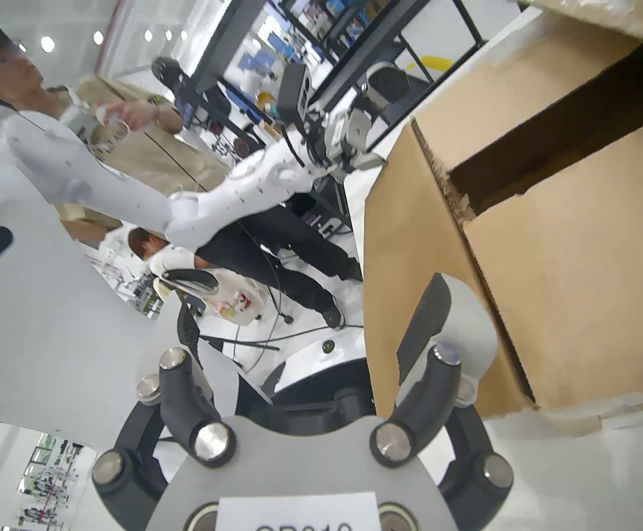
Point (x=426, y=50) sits 190 centimetres from the camera.
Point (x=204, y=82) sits 71 centimetres from the camera.
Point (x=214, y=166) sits 91 centimetres from the camera.
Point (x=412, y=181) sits 24 centimetres from the camera.
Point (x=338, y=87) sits 71 centimetres from the camera.
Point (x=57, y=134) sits 39 centimetres from the camera.
